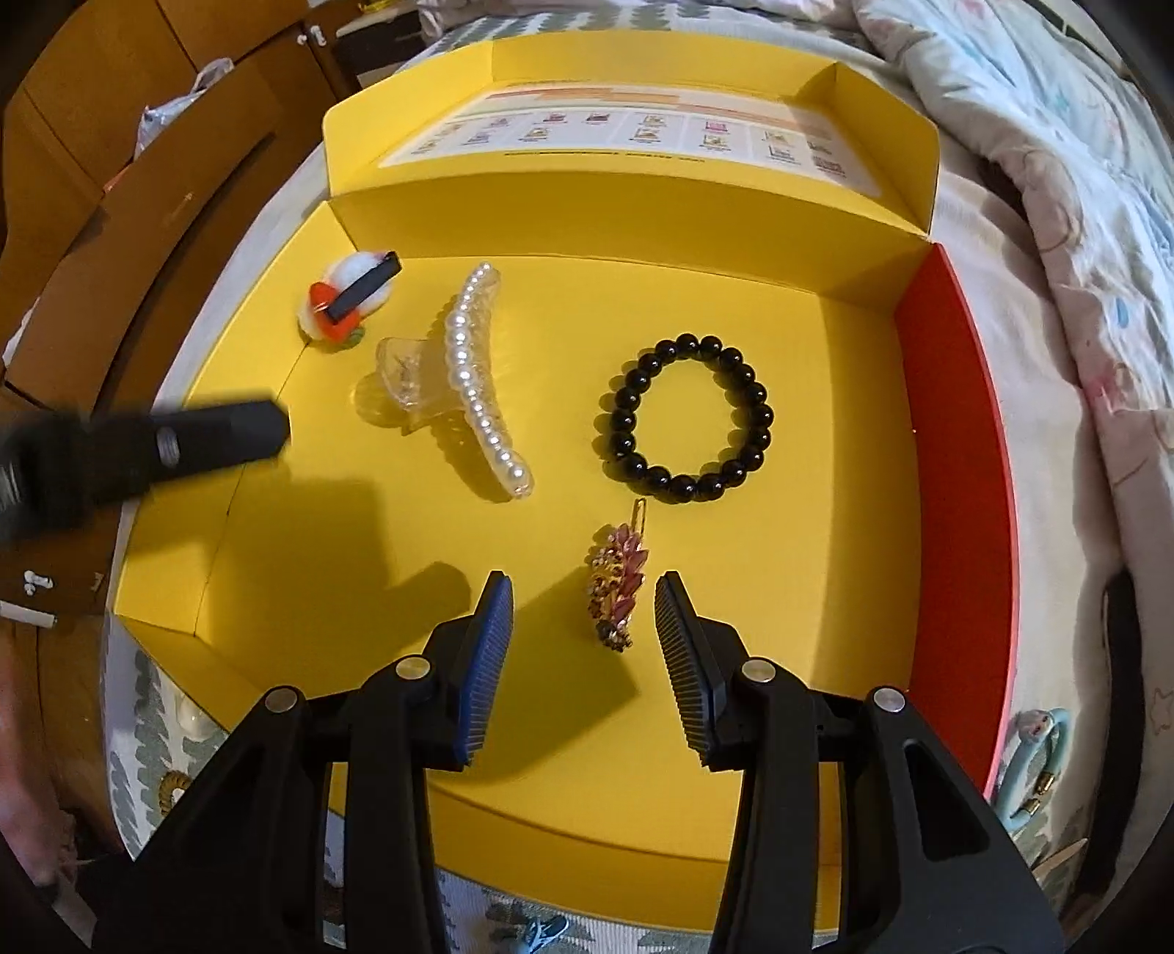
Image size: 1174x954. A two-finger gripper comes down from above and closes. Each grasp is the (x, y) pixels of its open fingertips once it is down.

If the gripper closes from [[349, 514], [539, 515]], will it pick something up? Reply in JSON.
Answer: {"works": false, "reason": "slips"}

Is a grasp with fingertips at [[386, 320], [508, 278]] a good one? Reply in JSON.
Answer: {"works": false, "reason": "off_balance"}

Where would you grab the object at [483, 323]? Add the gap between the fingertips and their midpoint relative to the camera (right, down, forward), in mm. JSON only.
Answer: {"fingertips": [[379, 415], [524, 373]], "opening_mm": 66, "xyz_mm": [-54, -32, 182]}

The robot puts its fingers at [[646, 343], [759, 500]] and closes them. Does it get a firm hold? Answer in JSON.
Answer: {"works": true}

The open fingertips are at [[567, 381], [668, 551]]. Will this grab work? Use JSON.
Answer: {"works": false, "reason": "slips"}

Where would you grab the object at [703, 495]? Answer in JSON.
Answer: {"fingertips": [[588, 408], [795, 442]]}

